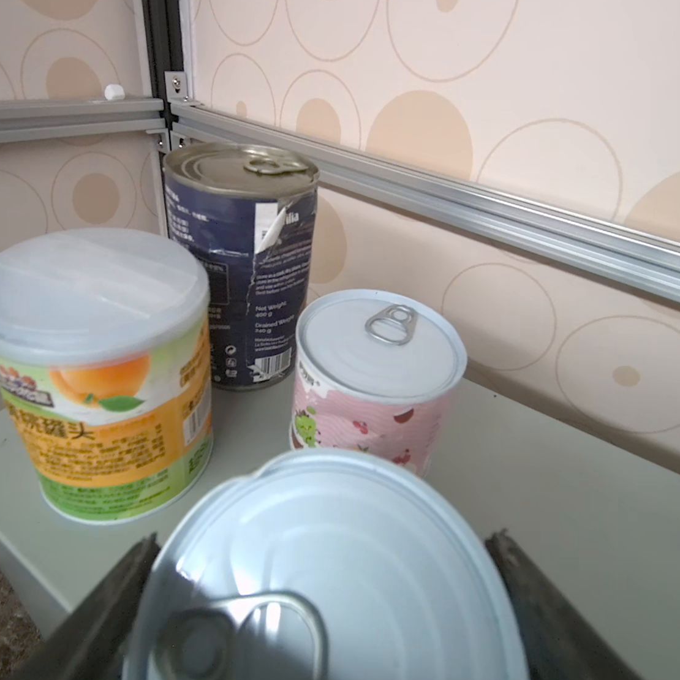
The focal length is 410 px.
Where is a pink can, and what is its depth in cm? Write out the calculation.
Pixel: (378, 376)
Opposite edges: (296, 361), (450, 392)
Size in the image = √((450 − 296)² + (392 − 361)²) = 157 px
True size ≈ 6.3 cm
Distance from the camera = focal length × true size / size in the image = 410 × 6.3 / 157 = 16.5 cm
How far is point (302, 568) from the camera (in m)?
0.078
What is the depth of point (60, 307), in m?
0.127
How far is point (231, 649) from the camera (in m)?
0.075
